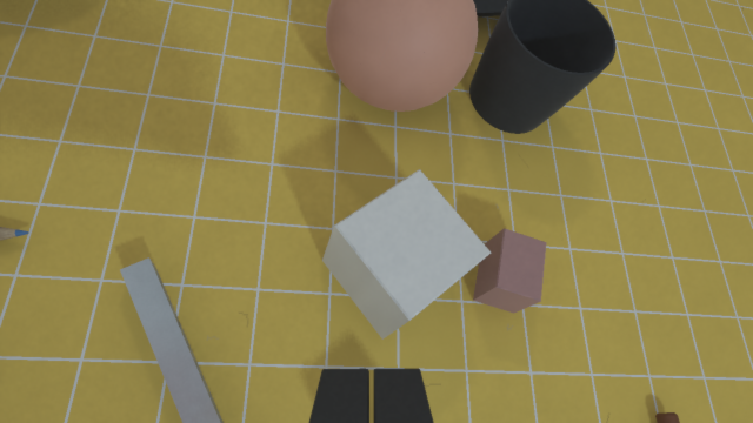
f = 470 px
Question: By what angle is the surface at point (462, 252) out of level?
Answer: about 0°

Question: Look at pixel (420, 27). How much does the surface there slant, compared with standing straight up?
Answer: about 53°

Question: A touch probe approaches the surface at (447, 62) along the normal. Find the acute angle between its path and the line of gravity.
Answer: about 64°

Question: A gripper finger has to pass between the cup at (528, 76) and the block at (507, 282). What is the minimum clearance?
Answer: about 6.9 centimetres

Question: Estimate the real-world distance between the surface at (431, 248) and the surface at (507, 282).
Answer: about 4.3 centimetres

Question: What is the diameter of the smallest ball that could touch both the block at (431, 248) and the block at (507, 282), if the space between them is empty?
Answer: about 1.1 centimetres

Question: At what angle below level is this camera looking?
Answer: about 63°

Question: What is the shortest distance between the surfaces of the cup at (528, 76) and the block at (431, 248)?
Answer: about 7.6 centimetres

